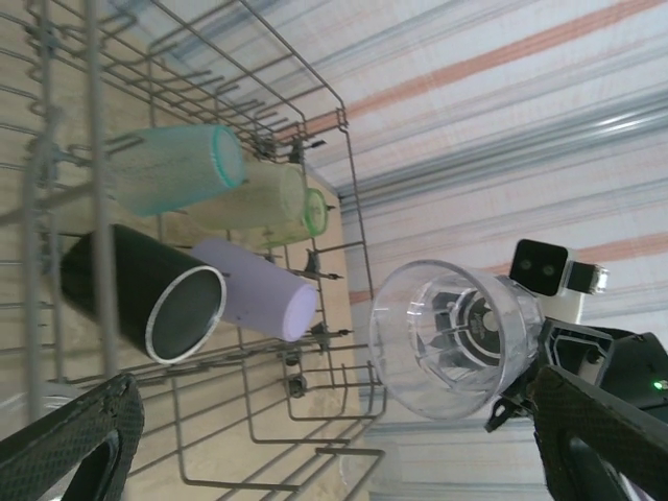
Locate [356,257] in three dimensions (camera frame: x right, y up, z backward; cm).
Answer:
(6.6, -2.3, -100.8)

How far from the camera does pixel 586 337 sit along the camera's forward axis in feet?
0.86

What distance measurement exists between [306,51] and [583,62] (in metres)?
0.46

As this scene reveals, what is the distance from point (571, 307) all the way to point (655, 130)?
27.95 inches

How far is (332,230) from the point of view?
918 mm

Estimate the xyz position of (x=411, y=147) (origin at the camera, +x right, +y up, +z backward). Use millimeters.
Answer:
(176, 215, -873)

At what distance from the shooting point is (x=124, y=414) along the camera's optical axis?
89 millimetres

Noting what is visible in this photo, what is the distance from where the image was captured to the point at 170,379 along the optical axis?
426mm

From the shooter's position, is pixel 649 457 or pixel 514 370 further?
pixel 514 370

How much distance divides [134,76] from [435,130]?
0.57 metres

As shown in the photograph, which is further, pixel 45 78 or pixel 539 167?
pixel 539 167

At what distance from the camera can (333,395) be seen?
0.75 metres

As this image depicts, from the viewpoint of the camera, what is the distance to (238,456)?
492 millimetres

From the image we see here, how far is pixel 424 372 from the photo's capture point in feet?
0.79

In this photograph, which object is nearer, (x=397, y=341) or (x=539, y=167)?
(x=397, y=341)

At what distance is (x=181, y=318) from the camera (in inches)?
12.33

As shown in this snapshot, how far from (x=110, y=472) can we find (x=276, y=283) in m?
0.31
